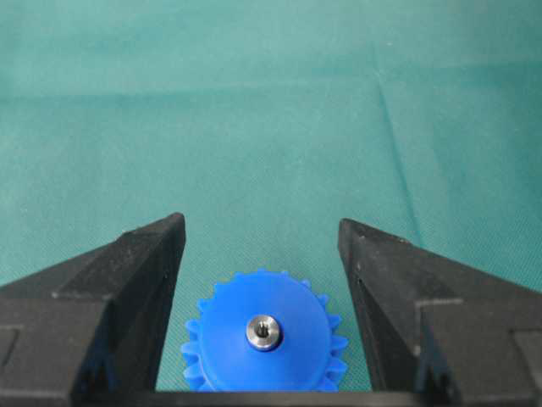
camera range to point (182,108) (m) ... 0.31
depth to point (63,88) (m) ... 0.32
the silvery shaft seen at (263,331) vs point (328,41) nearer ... silvery shaft seen at (263,331)
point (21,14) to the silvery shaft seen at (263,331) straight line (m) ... 0.27
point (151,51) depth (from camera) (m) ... 0.33
